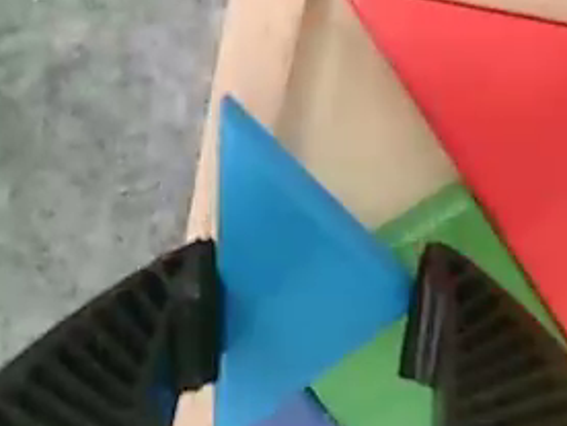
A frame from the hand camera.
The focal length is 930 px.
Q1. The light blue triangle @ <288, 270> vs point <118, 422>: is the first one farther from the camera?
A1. yes

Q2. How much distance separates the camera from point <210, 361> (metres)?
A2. It's 0.119 m away.

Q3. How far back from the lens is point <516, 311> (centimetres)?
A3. I'd estimate 11.3 cm.

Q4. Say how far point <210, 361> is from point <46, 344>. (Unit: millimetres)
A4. I'd say 23 mm.

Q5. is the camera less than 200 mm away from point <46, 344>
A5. yes

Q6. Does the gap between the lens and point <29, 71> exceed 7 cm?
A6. yes

